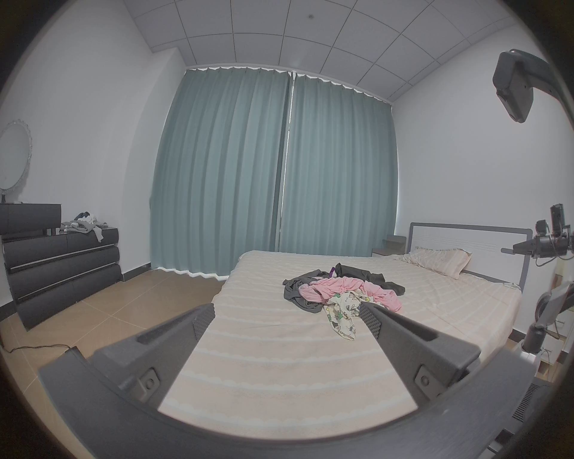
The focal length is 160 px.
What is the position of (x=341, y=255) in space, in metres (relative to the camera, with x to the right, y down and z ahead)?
(0.706, 0.327, 1.890)

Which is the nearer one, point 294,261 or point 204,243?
point 294,261

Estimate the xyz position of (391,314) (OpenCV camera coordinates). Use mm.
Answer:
(60, 49, 71)

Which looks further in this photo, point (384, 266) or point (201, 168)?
point (201, 168)

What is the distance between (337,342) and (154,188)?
7.308ft

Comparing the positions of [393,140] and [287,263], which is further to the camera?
[393,140]

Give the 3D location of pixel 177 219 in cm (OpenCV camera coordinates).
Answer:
(-128.5, -12.3, 158.8)

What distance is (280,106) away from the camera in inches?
64.48

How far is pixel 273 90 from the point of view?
160.5cm

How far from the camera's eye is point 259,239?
1.73m

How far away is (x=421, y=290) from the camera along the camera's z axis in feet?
2.20

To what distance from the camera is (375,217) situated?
1954mm

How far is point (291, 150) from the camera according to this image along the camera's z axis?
1703mm

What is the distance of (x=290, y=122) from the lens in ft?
5.47

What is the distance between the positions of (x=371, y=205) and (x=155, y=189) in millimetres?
2774

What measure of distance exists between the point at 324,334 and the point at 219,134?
6.785ft

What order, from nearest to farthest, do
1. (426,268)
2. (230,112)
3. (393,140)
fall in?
1. (426,268)
2. (230,112)
3. (393,140)

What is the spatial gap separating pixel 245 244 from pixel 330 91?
243.7 cm

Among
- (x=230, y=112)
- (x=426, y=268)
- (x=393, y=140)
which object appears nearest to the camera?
(x=426, y=268)

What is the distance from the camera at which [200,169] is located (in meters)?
1.58

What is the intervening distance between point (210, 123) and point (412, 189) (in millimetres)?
2739

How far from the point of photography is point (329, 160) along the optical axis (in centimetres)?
178.5

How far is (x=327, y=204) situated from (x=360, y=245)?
0.73m
